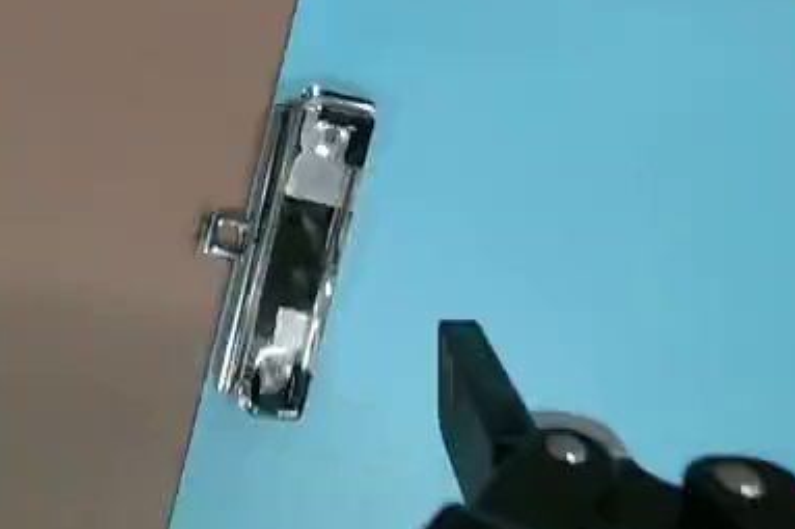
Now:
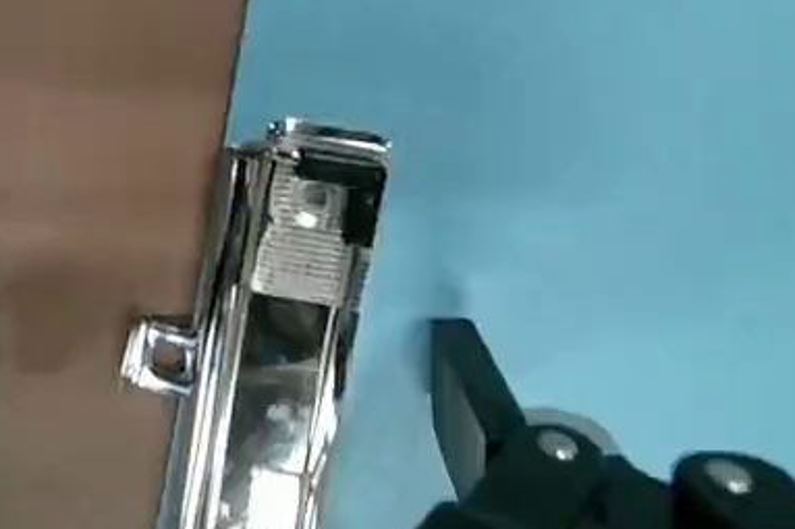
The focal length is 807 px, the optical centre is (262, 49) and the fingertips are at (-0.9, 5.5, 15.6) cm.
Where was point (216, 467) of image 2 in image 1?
[254, 305]
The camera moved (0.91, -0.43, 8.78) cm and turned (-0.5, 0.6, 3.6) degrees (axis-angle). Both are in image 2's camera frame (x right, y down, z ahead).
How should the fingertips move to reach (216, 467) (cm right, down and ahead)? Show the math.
Same point in image 1: (254, 305)
Lens distortion: small
Without the rotation = (254, 305) rotated by (0.5, -0.6, -3.6) degrees = (261, 298)
Disparity in y = 298 - 467 = -169 px
Pixels from centre = 298 - 49 = 249 px
Depth = (focal length * move down - pixels from centre * move ahead) / disparity = (807 * (-0.43) - 249 * 8.78) / (-169) = (-347.01 - 2186.22) / (-169) = -2533.23 / (-169) = 15.0 cm
Right of the camera = (x - centre x) * depth / focal length = (216 - 262) * 15.0 / 807 = -0.9 cm
Down from the camera = (y - centre y) * depth / focal length = (467 - 49) * 15.0 / 807 = 7.8 cm
Offset = (right, down, depth) - fingertips = (-0.9, 7.8, 15.0) - (-0.9, 5.5, 15.6) = (0.0, 2.3, -0.6) cm
Between the fingers? no
